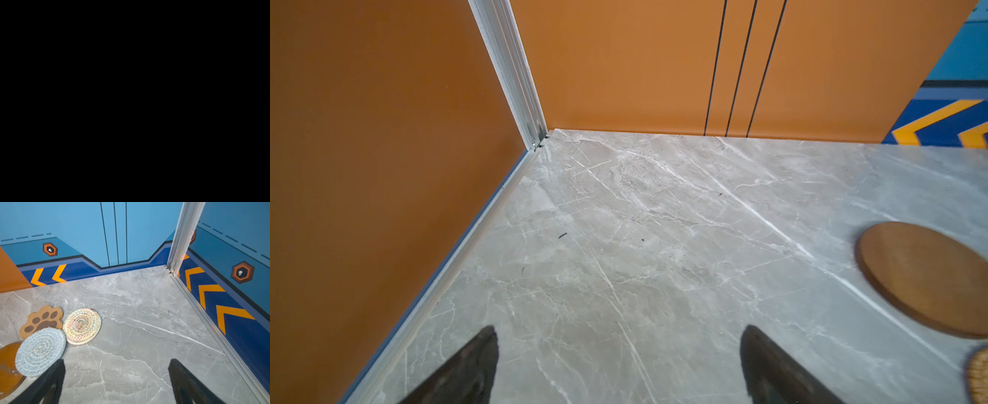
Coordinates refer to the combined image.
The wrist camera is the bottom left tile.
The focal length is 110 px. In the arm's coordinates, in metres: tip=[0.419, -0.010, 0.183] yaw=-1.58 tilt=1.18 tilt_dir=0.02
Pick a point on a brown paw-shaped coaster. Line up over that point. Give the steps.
Brown paw-shaped coaster: pixel (43, 318)
Going straight down, the gripper lands at: (124, 388)
Error right in the picture ≈ -0.234 m
Error up in the picture ≈ 0.161 m
Picture right, in the arm's axes = (cos(yaw), sin(yaw)) = (cos(-1.58), sin(-1.58)) = (-0.009, -1.000)
Picture up, in the arm's axes = (-sin(yaw), cos(yaw)) = (1.000, -0.009)
Move = error right × picture right + error up × picture up = -0.234 × (-0.009, -1.000) + 0.161 × (1.000, -0.009) = (0.163, 0.233) m
Goal = tip + move = (0.419, -0.010) + (0.163, 0.233) = (0.582, 0.223) m
Length of the move = √(0.163² + 0.233²) = 0.284 m
Lined up already (within 0.02 m)? 0.284 ≥ 0.02, so no
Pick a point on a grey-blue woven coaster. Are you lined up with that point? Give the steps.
Grey-blue woven coaster: pixel (40, 351)
Going straight down, the gripper lands at: (124, 388)
Error right in the picture ≈ -0.195 m
Error up in the picture ≈ 0.068 m
Picture right, in the arm's axes = (cos(yaw), sin(yaw)) = (cos(-1.58), sin(-1.58)) = (-0.009, -1.000)
Picture up, in the arm's axes = (-sin(yaw), cos(yaw)) = (1.000, -0.009)
Move = error right × picture right + error up × picture up = -0.195 × (-0.009, -1.000) + 0.068 × (1.000, -0.009) = (0.070, 0.194) m
Goal = tip + move = (0.419, -0.010) + (0.070, 0.194) = (0.489, 0.184) m
Length of the move = √(0.070² + 0.194²) = 0.206 m
Lined up (within 0.02 m)? 0.206 ≥ 0.02, so no
